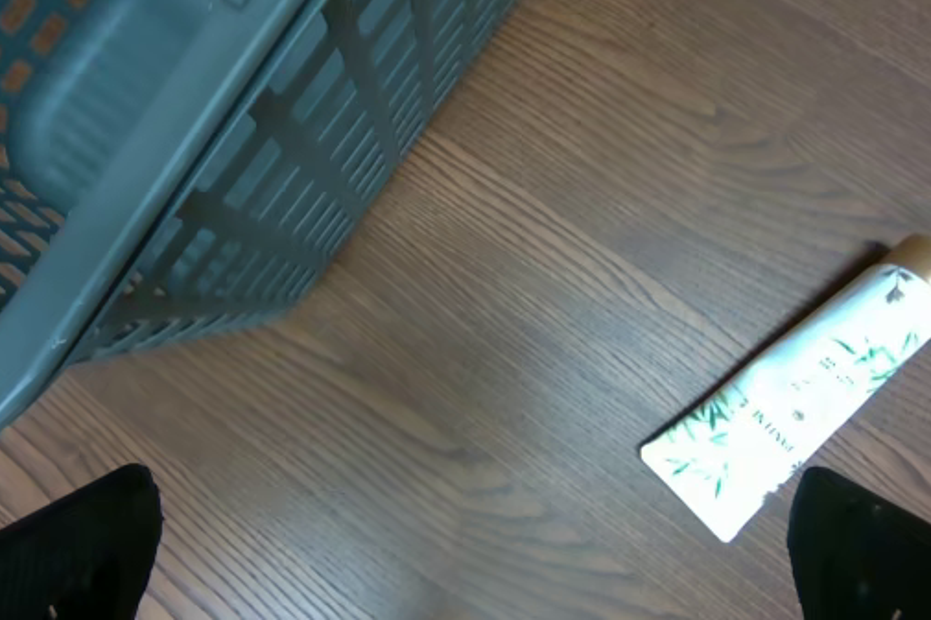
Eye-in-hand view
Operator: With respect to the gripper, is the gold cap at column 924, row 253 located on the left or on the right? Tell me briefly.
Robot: To center on the gold cap at column 924, row 253, the arm must translate right.
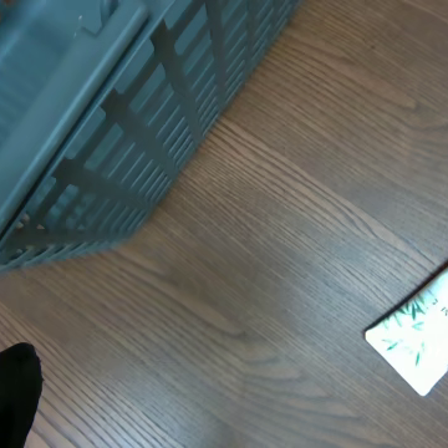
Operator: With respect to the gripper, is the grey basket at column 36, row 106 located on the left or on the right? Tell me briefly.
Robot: To center on the grey basket at column 36, row 106, the arm must translate left.
